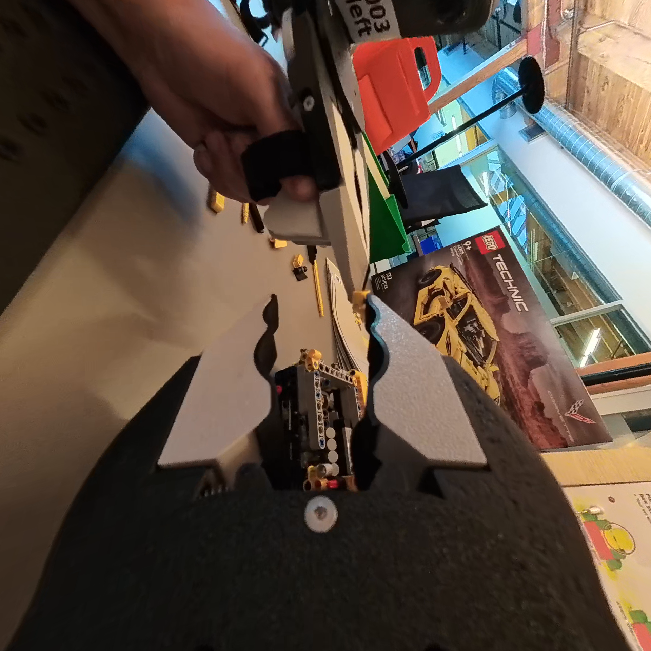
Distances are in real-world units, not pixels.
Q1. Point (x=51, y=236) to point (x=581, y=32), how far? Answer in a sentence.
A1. The estimated distance from point (x=581, y=32) to point (x=51, y=236) is 240 inches.

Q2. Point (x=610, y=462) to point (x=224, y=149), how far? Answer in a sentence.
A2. The estimated distance from point (x=224, y=149) to point (x=610, y=462) is 22 inches.

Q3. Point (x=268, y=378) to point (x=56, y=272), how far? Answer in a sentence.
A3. The estimated distance from point (x=56, y=272) to point (x=268, y=378) is 5 inches.

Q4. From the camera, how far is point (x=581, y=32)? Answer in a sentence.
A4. The distance from the camera to point (x=581, y=32) is 138 inches.

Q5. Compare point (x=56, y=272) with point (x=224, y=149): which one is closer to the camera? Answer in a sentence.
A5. Weighing point (x=56, y=272) against point (x=224, y=149) for camera distance, the nearer is point (x=56, y=272).

